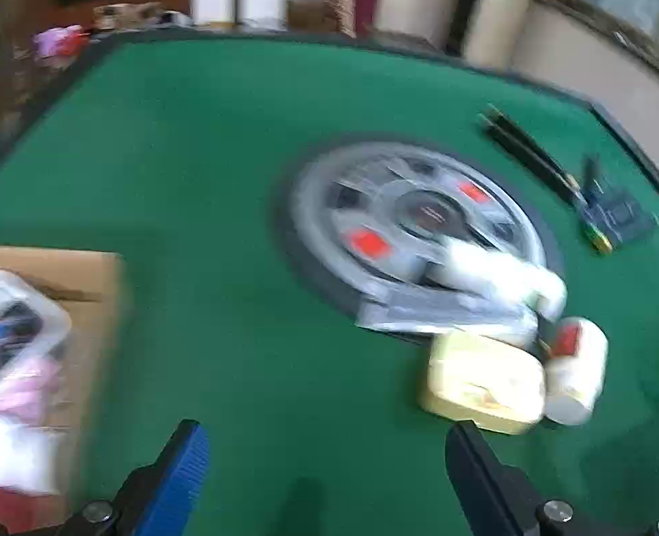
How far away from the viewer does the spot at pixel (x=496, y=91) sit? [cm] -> 54.9 cm
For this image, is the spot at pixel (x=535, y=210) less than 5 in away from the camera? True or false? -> False
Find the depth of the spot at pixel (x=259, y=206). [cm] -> 29.3 cm
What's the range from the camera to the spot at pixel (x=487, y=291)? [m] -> 0.238 m
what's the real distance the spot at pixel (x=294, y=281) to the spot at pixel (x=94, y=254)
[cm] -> 11.8 cm
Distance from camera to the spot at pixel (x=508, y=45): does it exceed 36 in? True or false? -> True
